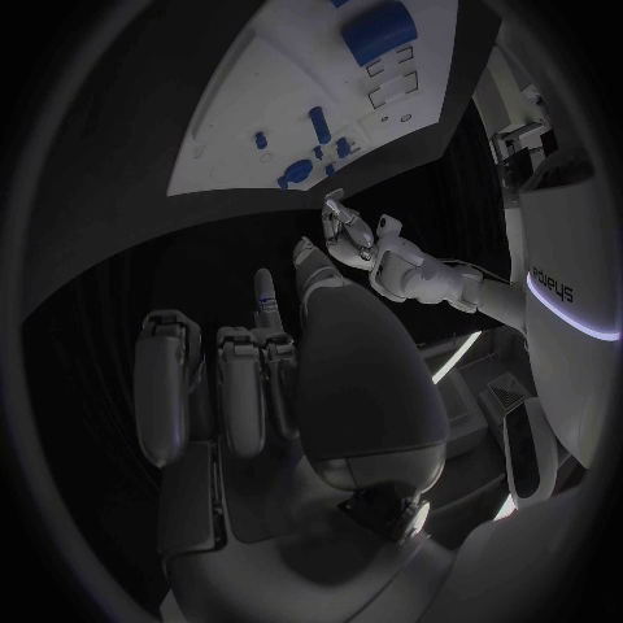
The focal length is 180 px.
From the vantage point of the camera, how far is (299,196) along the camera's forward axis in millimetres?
520

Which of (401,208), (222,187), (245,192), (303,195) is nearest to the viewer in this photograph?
(222,187)

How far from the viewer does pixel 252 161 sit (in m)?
0.237

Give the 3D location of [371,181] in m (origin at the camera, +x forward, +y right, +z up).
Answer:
(0.618, 0.265, 0.429)

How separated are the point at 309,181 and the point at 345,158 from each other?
0.111 meters

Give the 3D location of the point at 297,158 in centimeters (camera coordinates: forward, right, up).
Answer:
(29.2, -1.9, 23.7)

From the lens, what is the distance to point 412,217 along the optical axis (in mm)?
998

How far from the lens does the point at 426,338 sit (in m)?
1.208

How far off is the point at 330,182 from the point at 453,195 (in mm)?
1085

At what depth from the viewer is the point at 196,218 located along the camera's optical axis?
0.325 metres

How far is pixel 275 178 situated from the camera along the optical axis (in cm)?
33.4

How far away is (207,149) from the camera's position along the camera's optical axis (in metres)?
0.163

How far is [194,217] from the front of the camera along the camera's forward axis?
312mm

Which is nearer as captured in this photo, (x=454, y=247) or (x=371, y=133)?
(x=371, y=133)

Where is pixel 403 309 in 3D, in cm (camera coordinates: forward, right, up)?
(115.1, 68.7, 0.4)

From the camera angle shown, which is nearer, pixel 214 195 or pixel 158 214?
pixel 158 214

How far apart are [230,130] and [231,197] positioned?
209 millimetres

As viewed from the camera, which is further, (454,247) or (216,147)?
(454,247)

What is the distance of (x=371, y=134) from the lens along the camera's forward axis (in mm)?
260

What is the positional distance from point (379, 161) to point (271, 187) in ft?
1.120

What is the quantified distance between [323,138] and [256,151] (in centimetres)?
11.1

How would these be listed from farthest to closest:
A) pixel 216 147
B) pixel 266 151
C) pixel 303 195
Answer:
pixel 303 195 > pixel 266 151 > pixel 216 147

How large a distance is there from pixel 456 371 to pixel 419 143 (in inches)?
107.47
